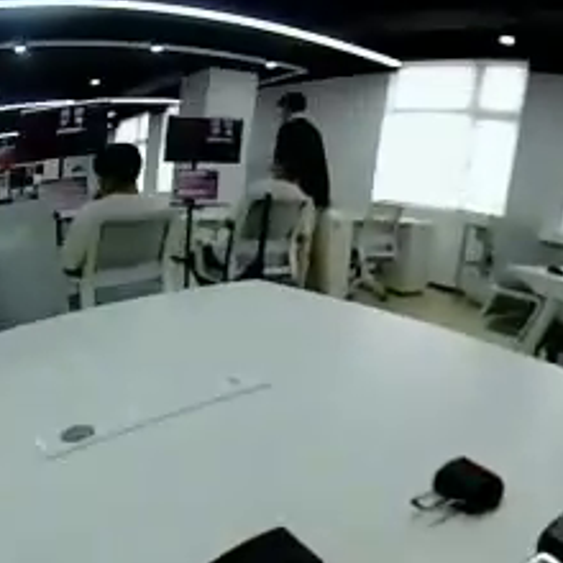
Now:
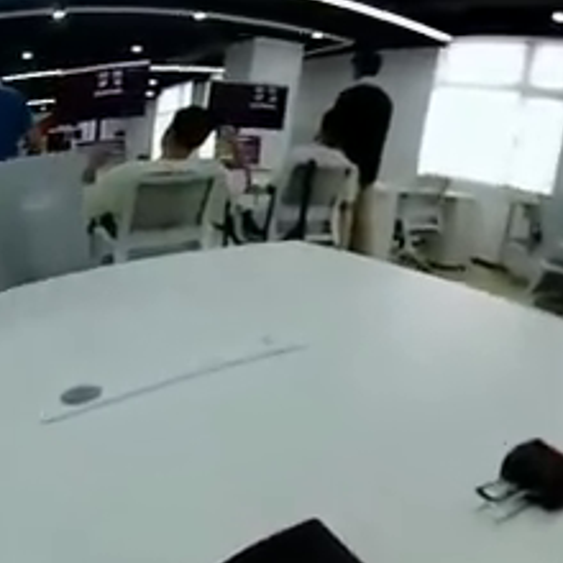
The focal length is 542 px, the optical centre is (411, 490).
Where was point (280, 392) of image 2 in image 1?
[247, 427]
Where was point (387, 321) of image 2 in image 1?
[339, 357]
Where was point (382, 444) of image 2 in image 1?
[334, 466]
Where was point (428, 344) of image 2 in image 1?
[375, 377]
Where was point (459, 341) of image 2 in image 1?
[403, 373]
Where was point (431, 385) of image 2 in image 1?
[377, 414]
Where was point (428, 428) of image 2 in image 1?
[373, 452]
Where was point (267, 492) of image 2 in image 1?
[241, 509]
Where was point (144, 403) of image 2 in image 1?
[132, 439]
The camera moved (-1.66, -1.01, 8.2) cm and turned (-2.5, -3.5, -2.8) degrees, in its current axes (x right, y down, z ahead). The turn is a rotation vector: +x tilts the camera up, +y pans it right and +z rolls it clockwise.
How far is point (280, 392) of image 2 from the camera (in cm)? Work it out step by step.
In image 1: (247, 427)
Lens distortion: too large to triangulate
Estimated depth ≈ 46.3 cm
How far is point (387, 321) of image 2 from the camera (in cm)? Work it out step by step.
In image 1: (339, 357)
Lens distortion: too large to triangulate
Estimated depth ≈ 67.5 cm
